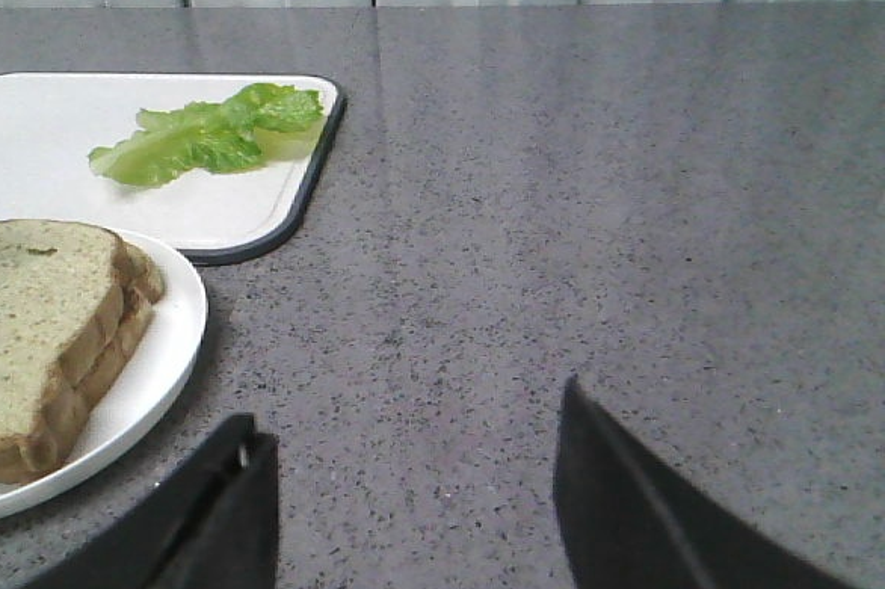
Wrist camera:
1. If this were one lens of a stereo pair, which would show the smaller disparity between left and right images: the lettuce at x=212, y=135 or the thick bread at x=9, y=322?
The lettuce.
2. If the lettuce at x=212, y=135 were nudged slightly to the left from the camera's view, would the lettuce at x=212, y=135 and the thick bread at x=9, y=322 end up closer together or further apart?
Closer together.
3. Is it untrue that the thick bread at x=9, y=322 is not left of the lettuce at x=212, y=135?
Yes.
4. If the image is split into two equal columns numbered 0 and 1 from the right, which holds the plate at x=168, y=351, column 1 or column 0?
Column 1.
